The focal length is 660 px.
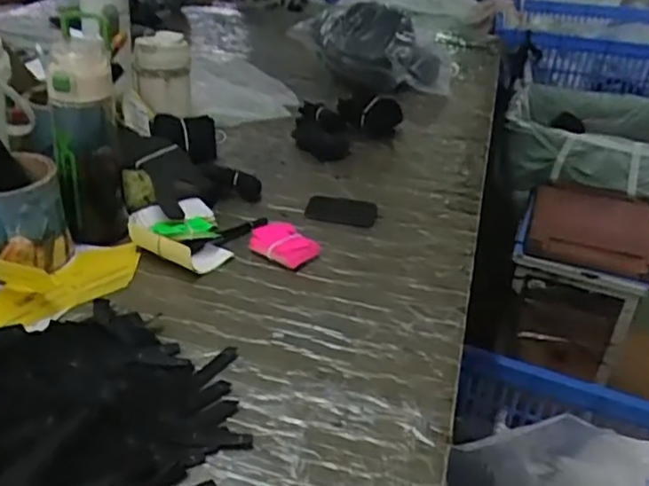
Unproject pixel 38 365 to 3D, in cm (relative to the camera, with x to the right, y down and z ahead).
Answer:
(-22.9, 9.9, 51.5)

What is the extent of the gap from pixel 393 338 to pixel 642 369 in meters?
1.155

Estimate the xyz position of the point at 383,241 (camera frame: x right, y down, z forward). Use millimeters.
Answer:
(70, -2, 783)

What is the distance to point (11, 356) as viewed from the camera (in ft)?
1.696

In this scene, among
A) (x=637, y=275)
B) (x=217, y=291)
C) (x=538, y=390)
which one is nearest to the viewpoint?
(x=217, y=291)

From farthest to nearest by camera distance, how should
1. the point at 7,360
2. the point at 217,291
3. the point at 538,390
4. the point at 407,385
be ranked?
the point at 538,390
the point at 217,291
the point at 407,385
the point at 7,360

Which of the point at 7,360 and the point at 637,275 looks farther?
the point at 637,275

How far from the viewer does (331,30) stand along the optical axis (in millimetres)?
1225

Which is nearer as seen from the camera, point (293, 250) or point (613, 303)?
point (293, 250)

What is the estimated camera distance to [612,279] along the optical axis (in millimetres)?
1208

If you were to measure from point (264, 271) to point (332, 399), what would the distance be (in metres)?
0.195

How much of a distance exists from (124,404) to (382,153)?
63.1 centimetres

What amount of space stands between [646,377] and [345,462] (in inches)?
51.71

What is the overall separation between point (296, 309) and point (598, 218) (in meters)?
0.931

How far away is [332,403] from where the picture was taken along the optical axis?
0.541 m

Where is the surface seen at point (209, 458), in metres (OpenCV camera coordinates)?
(-0.084, 0.158, 0.477)

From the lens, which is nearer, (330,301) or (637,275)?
(330,301)

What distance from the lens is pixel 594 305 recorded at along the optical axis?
1.231 metres

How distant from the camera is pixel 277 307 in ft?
2.122

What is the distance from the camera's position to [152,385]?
52.6 centimetres

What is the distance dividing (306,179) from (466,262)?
277mm

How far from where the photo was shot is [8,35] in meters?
1.452

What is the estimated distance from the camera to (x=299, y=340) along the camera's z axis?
0.612 m
